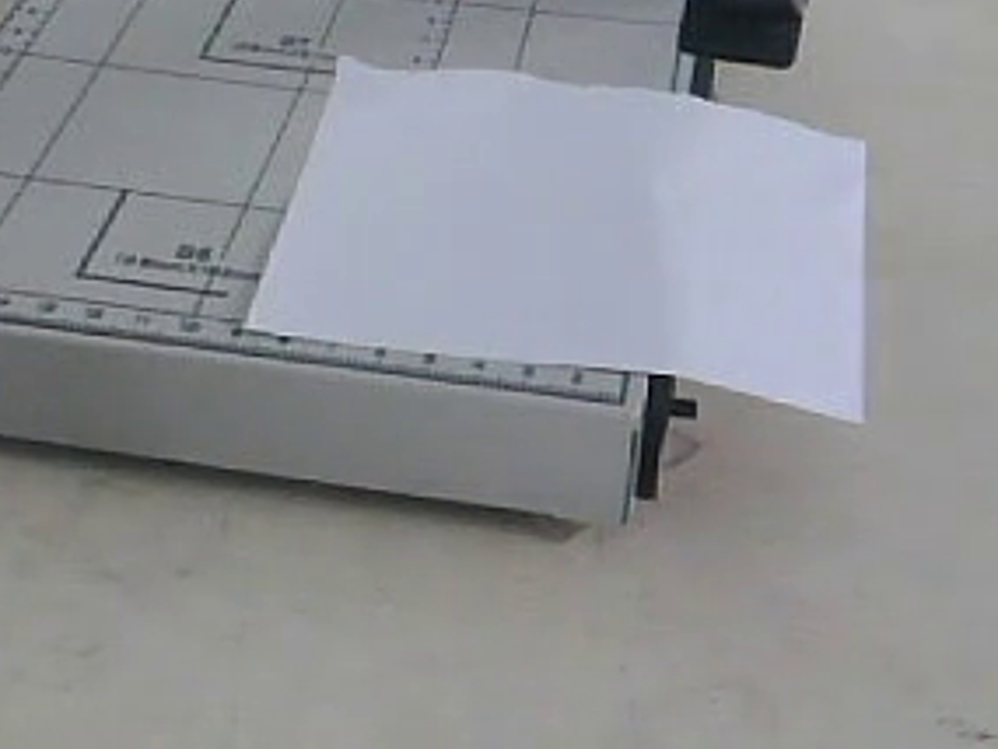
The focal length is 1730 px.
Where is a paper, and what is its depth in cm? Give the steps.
Position in the image: (481, 215)
Edge pixels: (298, 187), (863, 272)
Size in pixels = sqrt((863 - 298)^2 + (272 - 187)^2) = 571 px
Actual size ≈ 12.9 cm
Depth = focal length * actual size / size in pixels = 1730 * 12.9 / 571 = 39.1 cm
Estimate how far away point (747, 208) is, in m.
0.396
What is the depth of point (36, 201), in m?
0.386
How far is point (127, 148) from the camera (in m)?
0.403
